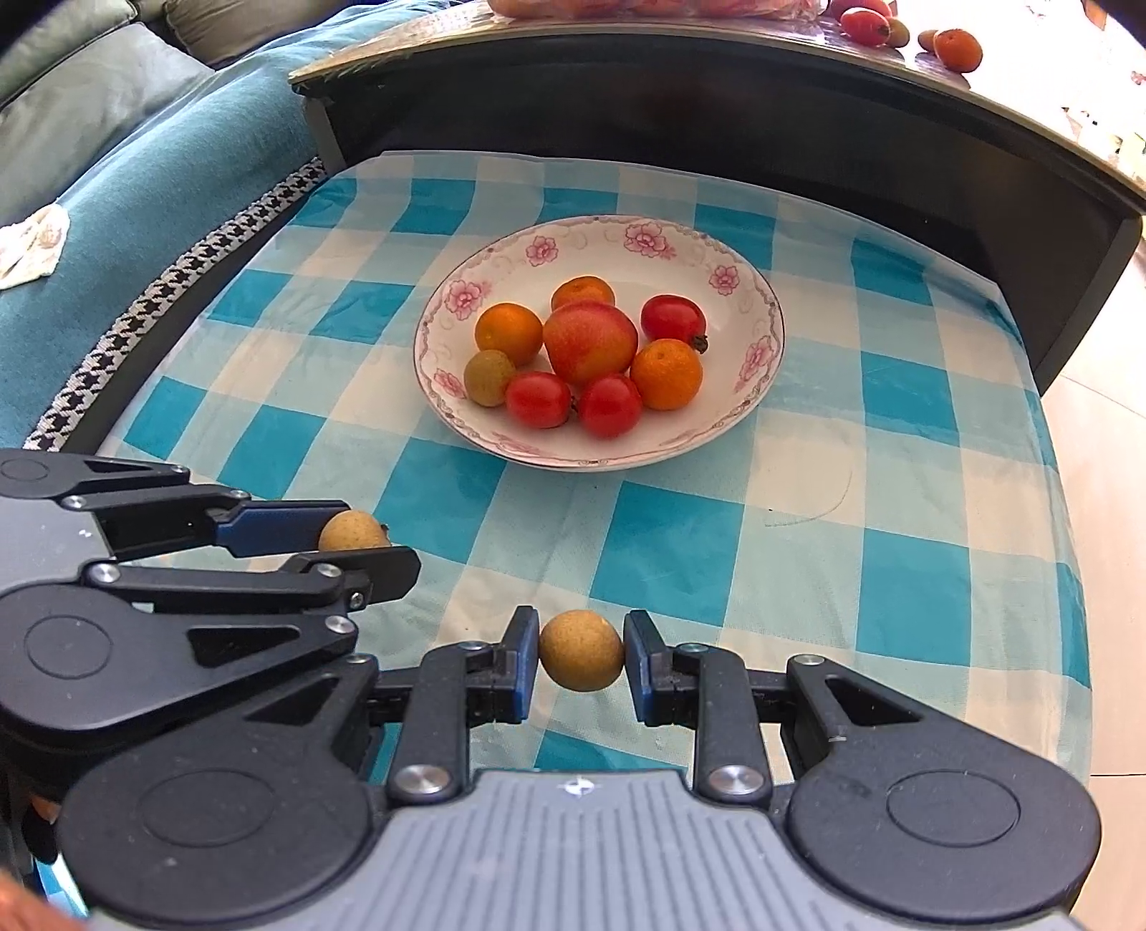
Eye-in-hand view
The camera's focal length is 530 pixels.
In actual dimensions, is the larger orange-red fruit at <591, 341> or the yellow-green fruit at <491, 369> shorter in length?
the yellow-green fruit
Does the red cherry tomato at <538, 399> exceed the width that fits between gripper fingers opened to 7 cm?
no
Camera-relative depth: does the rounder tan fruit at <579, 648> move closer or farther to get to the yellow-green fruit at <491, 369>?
farther
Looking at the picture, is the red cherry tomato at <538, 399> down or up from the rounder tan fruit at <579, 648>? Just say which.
up
